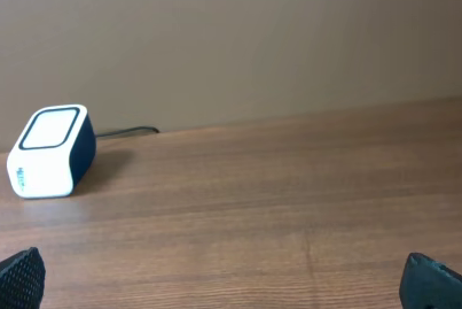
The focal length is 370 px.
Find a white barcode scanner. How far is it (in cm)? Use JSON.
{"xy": [54, 151], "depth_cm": 48.2}
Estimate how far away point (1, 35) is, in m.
0.579
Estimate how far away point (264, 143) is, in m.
0.559
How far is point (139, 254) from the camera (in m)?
0.373
